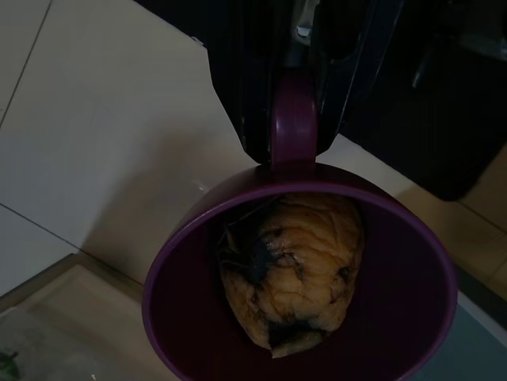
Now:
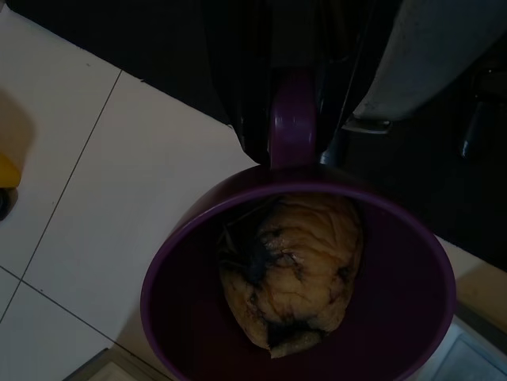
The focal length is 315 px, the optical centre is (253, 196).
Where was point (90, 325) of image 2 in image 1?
[54, 234]
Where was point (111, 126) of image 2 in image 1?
[62, 27]
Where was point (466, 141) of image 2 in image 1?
[418, 73]
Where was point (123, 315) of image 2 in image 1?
[87, 225]
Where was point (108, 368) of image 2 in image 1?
[75, 270]
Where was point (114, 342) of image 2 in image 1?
[79, 249]
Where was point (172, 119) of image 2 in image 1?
[131, 25]
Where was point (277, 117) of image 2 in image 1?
on the gripper
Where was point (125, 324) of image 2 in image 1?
[89, 233]
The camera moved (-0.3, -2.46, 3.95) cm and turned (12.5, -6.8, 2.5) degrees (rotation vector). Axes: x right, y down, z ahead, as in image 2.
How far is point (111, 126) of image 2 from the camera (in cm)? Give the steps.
In image 1: (62, 27)
Lens distortion: small
Corrected for the turn = (62, 27) rotated by (-12.5, 6.8, -2.5) degrees = (118, 121)
Parallax in x = 118 - 111 = 7 px, too small to triangulate
Estimated depth: about 72.2 cm
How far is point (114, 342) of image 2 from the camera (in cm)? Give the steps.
In image 1: (79, 249)
Lens distortion: small
Corrected for the turn = (79, 249) rotated by (-12.5, 6.8, -2.5) degrees = (120, 325)
Parallax in y = 325 - 342 = -17 px
Pixels from centre = 325 - 196 = 129 px
Depth = (focal length * move down - pixels from centre * move ahead) / parallax = (315 * (-2.46) - 129 * 3.95) / (-17) = (-774.9 - 509.55) / (-17) = -1284.45 / (-17) = 75.6 cm
